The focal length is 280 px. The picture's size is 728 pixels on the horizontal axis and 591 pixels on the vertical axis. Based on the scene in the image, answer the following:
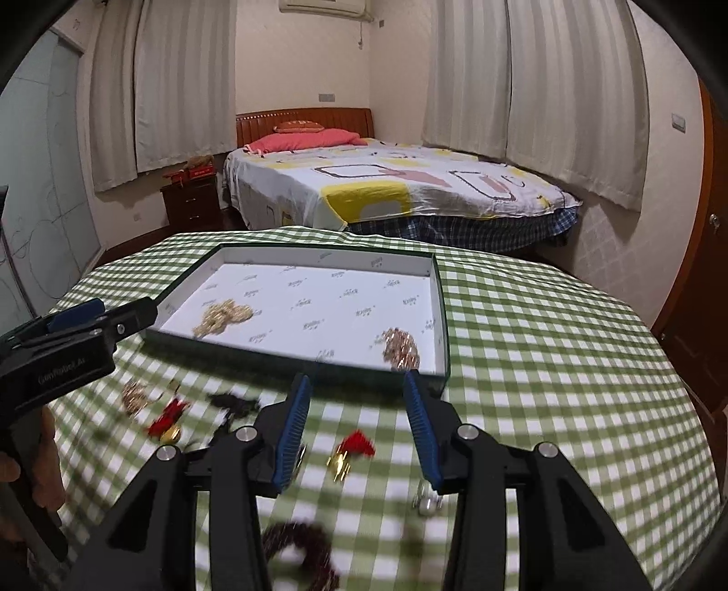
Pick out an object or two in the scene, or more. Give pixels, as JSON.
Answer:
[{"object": "dark red bracelet", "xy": [310, 550]}, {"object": "air conditioner", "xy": [323, 6]}]

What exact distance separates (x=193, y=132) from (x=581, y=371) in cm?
266.1

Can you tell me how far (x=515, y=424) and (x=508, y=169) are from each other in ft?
4.88

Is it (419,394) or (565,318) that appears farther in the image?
(565,318)

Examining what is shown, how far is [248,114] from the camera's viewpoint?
184.8 cm

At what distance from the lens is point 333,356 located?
26.0 centimetres

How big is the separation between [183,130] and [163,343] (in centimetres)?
237.9

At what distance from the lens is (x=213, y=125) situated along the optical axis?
1.72m

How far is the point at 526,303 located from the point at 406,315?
18.0 centimetres

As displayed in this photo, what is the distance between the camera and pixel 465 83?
4.180ft

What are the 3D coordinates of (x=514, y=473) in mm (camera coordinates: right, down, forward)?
(46, 47, 61)

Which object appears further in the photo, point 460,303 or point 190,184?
point 190,184

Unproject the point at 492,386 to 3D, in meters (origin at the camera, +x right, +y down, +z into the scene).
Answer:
(0.125, 0.068, 0.227)

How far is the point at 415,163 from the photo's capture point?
97.7 centimetres

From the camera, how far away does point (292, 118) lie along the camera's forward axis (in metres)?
2.06

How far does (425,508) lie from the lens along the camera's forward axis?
13.8 cm

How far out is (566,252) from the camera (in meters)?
1.26

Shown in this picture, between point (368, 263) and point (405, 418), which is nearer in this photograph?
point (405, 418)
